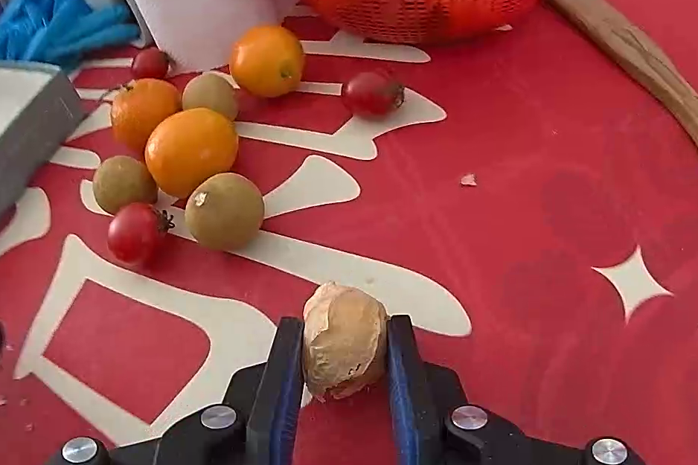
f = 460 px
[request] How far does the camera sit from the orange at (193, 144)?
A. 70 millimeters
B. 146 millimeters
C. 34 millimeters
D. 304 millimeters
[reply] B. 146 millimeters
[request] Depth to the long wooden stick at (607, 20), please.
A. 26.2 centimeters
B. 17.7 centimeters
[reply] B. 17.7 centimeters
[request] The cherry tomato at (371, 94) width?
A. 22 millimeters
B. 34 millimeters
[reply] A. 22 millimeters
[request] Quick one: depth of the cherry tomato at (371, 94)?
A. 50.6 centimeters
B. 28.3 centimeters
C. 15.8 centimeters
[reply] C. 15.8 centimeters
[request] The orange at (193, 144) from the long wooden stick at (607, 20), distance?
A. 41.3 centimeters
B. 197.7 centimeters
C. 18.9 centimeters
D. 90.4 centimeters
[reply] C. 18.9 centimeters
